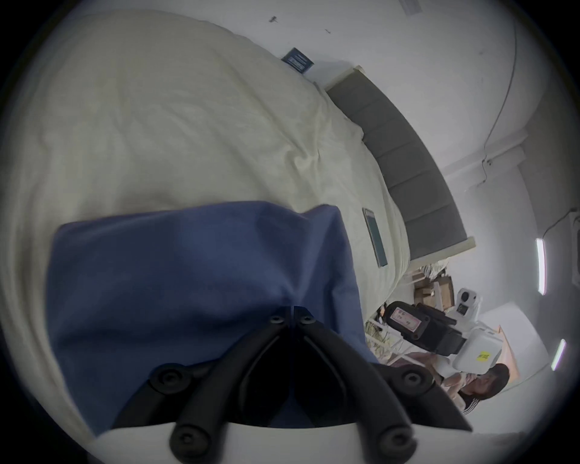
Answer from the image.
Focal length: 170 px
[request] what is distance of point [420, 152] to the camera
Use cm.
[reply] 55.3 centimetres.
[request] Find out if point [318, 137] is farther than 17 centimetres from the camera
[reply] Yes.
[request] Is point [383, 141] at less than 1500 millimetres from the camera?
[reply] Yes.
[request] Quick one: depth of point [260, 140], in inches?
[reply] 8.5 inches.
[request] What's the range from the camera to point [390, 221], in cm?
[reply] 57.3 centimetres.
